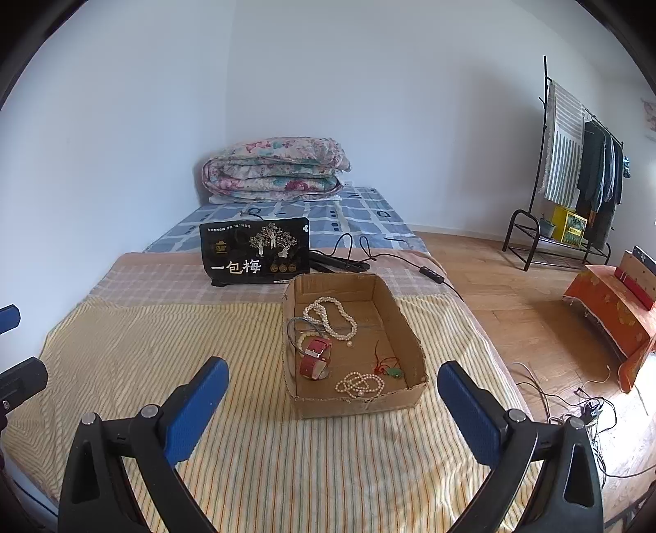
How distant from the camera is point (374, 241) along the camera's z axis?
81.6 cm

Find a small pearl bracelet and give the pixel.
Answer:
(360,385)

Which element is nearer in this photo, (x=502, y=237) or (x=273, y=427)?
(x=273, y=427)

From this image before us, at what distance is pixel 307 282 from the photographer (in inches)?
18.51

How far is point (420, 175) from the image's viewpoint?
161.0 cm

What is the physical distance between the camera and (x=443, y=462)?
0.23m

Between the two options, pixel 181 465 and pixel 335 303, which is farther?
pixel 335 303

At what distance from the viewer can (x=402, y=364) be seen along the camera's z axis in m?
0.35

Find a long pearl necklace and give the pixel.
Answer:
(334, 314)

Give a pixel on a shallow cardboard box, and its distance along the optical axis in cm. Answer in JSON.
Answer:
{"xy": [406, 330], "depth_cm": 35.7}

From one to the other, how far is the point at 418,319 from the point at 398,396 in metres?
0.22

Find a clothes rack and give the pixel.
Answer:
(582, 164)

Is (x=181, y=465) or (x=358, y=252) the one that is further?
(x=358, y=252)

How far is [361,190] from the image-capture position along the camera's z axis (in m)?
1.53

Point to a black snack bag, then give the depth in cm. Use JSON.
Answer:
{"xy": [257, 258], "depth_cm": 51.8}

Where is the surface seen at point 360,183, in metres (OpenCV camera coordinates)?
(0.207, -0.716, 1.646)

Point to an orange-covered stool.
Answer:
[614,311]

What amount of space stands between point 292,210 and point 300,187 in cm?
18.6

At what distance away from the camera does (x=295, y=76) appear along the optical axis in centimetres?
120.3

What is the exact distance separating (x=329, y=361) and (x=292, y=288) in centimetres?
15.9

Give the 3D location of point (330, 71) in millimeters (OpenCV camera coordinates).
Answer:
(1, -1392, 1193)

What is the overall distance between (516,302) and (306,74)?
1.86 metres

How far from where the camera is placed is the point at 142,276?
21.57 inches
